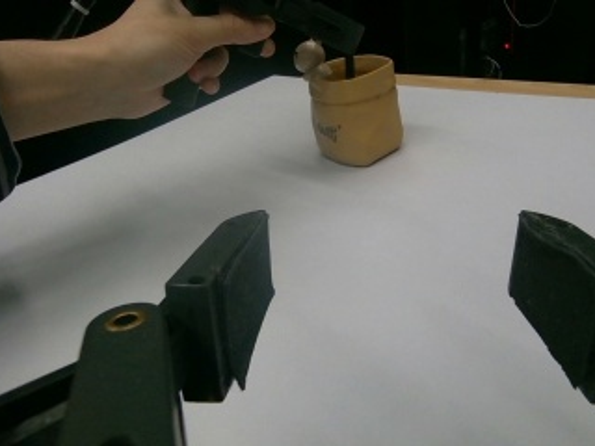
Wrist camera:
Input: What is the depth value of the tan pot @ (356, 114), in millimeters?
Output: 324 mm
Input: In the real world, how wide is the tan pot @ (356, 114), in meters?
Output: 0.07 m
